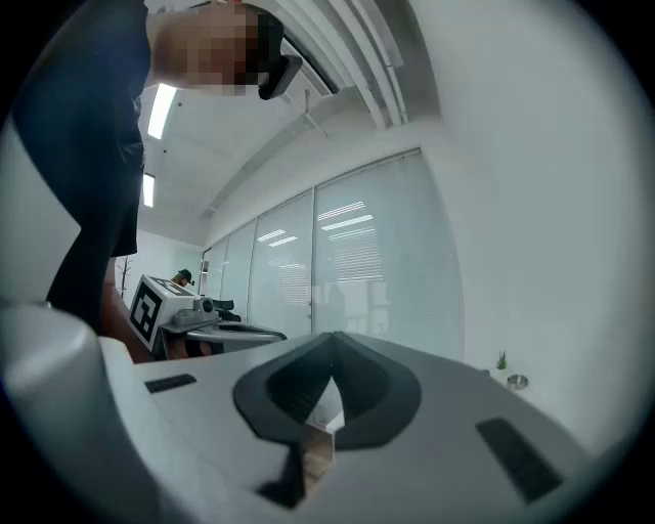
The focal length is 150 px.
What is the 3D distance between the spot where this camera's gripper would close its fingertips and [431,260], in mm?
991

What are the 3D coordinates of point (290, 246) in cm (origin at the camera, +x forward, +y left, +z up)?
(158.3, 44.3, 11.2)

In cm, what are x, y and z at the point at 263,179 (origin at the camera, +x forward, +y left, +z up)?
(242.8, 121.5, 136.5)

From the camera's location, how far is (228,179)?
8.893 feet

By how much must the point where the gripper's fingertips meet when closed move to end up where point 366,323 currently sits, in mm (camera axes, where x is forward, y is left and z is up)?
(889, -245, -410)

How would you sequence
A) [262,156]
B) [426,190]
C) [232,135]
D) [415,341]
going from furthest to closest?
1. [262,156]
2. [232,135]
3. [426,190]
4. [415,341]

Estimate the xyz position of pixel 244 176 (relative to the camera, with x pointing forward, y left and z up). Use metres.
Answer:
(2.850, 1.908, 1.737)

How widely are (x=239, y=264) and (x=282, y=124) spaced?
2.194 metres

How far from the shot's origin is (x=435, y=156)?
0.948m

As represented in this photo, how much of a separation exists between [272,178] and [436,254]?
2.447 metres

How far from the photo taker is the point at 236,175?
2.790 meters

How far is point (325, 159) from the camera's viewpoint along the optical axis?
5.323ft

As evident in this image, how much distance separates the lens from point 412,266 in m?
0.927

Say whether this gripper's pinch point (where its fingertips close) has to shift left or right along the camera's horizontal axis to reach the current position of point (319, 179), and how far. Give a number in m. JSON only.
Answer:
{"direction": "left", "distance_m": 0.129}

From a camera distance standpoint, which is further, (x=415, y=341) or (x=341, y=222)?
(x=341, y=222)

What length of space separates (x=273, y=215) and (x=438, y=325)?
2059 mm

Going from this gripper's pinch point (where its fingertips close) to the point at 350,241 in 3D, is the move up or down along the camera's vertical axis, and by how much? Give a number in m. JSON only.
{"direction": "up", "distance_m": 0.178}

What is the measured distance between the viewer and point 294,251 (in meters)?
1.532

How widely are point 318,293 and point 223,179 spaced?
3.299 m

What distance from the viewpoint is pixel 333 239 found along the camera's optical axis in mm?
1307

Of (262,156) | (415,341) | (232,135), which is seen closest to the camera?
(415,341)

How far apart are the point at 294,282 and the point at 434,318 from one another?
3.834ft

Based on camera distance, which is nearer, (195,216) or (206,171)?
(206,171)

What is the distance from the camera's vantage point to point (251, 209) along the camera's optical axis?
7.776ft

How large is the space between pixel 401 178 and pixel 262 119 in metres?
2.211

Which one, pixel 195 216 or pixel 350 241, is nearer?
pixel 350 241

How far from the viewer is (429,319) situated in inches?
31.52
